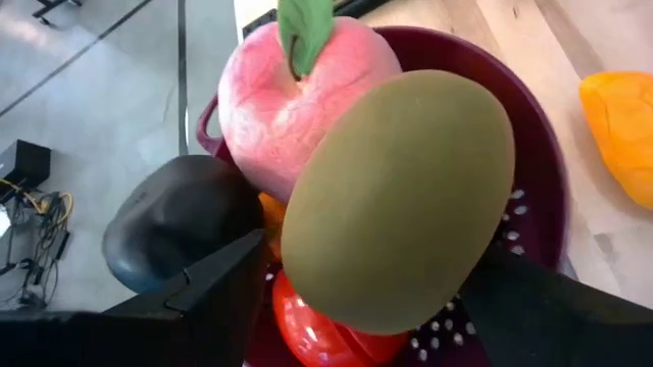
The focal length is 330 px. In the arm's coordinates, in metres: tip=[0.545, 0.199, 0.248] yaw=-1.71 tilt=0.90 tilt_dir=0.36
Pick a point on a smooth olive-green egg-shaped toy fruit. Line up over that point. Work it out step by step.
Smooth olive-green egg-shaped toy fruit: pixel (402, 192)
Where the gripper would land: (360, 244)
Error right in the picture ≈ 0.028 m
Error up in the picture ≈ 0.000 m
Picture right, in the arm's axes = (cos(yaw), sin(yaw)) = (cos(-1.71), sin(-1.71)) = (-0.139, -0.990)
Picture up, in the arm's axes = (-sin(yaw), cos(yaw)) = (0.990, -0.139)
Move = error right * picture right + error up * picture up = 0.028 * (-0.139, -0.990) + 0.000 * (0.990, -0.139) = (-0.004, -0.028) m
Target = tip + move = (0.545, 0.199) + (-0.004, -0.028) = (0.541, 0.171) m
Distance to move = sqrt((-0.004)^2 + (-0.028)^2) = 0.028 m
Lined up already (within 0.02 m)? 0.028 >= 0.02, so no
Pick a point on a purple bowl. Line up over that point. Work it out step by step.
Purple bowl: pixel (427, 49)
Where the gripper would land: (360, 244)
Error right in the picture ≈ 0.029 m
Error up in the picture ≈ 0.080 m
Picture right, in the arm's axes = (cos(yaw), sin(yaw)) = (cos(-1.71), sin(-1.71)) = (-0.139, -0.990)
Picture up, in the arm's axes = (-sin(yaw), cos(yaw)) = (0.990, -0.139)
Move = error right * picture right + error up * picture up = 0.029 * (-0.139, -0.990) + 0.080 * (0.990, -0.139) = (0.075, -0.040) m
Target = tip + move = (0.545, 0.199) + (0.075, -0.040) = (0.620, 0.159) m
Distance to move = sqrt(0.075^2 + (-0.040)^2) = 0.085 m
Lined up already (within 0.02 m)? 0.085 >= 0.02, so no
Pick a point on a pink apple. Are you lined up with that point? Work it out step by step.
Pink apple: pixel (280, 111)
Where the gripper would land: (360, 244)
Error right in the picture ≈ -0.014 m
Error up in the picture ≈ 0.041 m
Picture right, in the arm's axes = (cos(yaw), sin(yaw)) = (cos(-1.71), sin(-1.71)) = (-0.139, -0.990)
Picture up, in the arm's axes = (-sin(yaw), cos(yaw)) = (0.990, -0.139)
Move = error right * picture right + error up * picture up = -0.014 * (-0.139, -0.990) + 0.041 * (0.990, -0.139) = (0.043, 0.008) m
Target = tip + move = (0.545, 0.199) + (0.043, 0.008) = (0.588, 0.207) m
Distance to move = sqrt(0.043^2 + 0.008^2) = 0.044 m
Lined up (within 0.02 m)? 0.044 >= 0.02, so no
